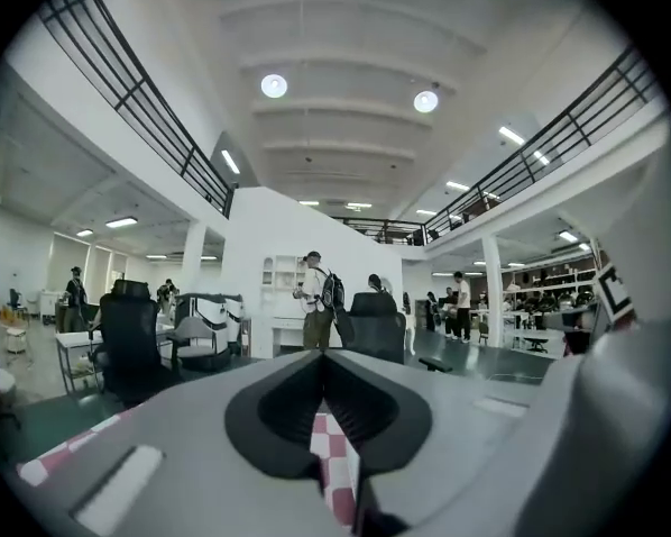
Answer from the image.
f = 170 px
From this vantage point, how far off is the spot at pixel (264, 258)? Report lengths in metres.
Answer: 3.33
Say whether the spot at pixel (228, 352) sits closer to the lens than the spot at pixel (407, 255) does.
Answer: yes
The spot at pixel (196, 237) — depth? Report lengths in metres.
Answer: 2.50
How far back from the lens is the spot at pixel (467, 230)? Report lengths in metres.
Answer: 3.47
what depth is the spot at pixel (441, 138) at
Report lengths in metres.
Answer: 4.09
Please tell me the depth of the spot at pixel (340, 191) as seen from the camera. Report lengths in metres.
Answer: 7.63
